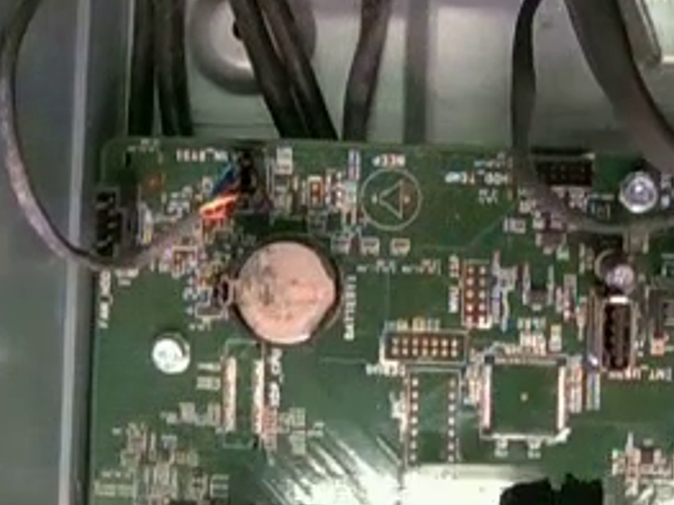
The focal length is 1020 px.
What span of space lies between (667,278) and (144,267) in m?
0.11

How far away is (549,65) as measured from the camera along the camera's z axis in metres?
0.21

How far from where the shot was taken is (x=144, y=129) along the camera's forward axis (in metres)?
0.22

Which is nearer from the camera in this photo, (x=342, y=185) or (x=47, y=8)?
(x=47, y=8)

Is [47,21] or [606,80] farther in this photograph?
[47,21]

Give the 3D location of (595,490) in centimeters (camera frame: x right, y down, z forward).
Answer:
(3.6, 3.3, 14.2)

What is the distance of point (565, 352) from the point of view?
0.21 metres

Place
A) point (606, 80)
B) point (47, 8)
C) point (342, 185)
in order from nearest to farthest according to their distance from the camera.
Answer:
point (606, 80) < point (47, 8) < point (342, 185)

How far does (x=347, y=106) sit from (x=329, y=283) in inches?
1.62

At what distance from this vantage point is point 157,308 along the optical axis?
8.49 inches

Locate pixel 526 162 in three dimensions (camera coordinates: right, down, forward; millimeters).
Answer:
(38, -18, 203)

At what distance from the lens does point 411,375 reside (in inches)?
8.27

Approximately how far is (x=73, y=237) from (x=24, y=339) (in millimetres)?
24

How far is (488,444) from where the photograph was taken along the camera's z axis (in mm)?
209

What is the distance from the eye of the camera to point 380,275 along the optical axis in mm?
209

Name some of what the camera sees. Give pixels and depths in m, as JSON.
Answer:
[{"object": "round silvery coin battery", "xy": [285, 290], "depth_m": 0.205}]

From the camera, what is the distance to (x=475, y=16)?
217mm

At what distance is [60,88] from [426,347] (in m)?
0.09
